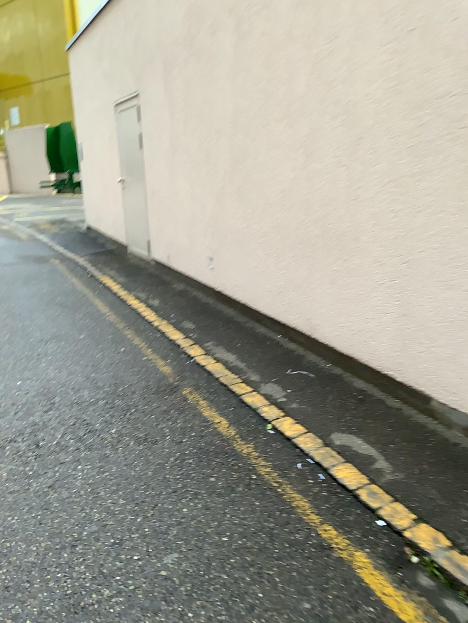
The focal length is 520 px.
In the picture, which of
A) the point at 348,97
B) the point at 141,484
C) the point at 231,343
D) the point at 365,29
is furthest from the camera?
the point at 231,343

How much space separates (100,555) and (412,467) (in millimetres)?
1405

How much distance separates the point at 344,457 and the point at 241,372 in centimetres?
115

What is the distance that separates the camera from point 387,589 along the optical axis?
1.78 metres

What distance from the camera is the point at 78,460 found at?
2504 mm

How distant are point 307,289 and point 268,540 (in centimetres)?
201

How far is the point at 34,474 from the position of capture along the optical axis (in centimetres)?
239

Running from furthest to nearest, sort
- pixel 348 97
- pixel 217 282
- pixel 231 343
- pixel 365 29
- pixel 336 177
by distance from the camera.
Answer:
pixel 217 282, pixel 231 343, pixel 336 177, pixel 348 97, pixel 365 29

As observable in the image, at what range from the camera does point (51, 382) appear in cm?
339

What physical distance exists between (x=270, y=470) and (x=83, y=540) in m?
0.90

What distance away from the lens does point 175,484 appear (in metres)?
2.34

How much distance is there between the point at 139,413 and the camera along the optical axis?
2.99 m

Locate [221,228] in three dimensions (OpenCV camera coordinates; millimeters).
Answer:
(-103, -702, 4781)

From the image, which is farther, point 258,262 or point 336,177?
point 258,262

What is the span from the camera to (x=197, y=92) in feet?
16.1

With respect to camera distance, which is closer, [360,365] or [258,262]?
[360,365]

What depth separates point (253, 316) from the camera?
454 centimetres

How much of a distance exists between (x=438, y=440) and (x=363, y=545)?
0.82m

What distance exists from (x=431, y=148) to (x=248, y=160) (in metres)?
1.89

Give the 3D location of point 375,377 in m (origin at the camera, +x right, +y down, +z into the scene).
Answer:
(0.88, 0.45, 3.19)

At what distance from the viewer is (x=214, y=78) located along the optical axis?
179 inches

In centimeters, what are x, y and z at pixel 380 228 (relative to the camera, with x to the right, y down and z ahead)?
(84, -43, 294)

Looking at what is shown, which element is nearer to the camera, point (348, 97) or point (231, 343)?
point (348, 97)
